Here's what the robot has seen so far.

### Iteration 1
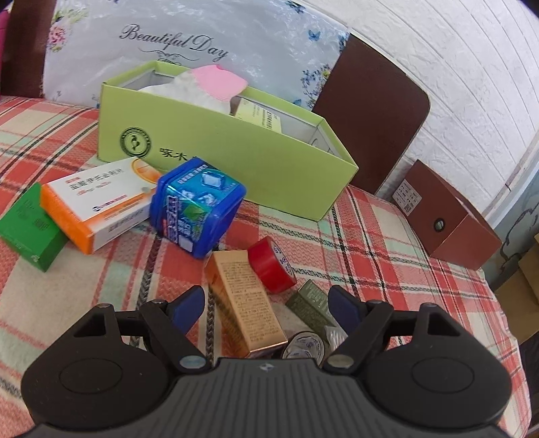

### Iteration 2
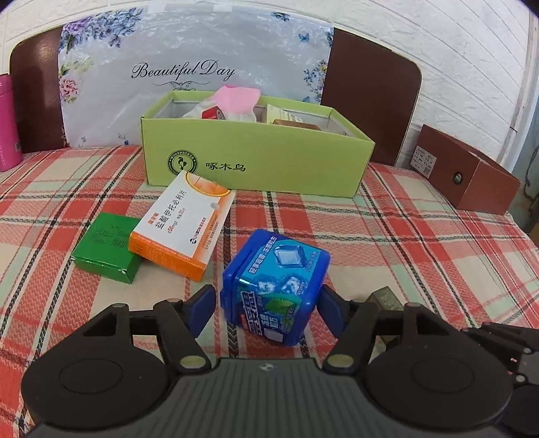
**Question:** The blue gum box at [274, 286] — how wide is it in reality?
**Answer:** Approximately 5.3 cm.

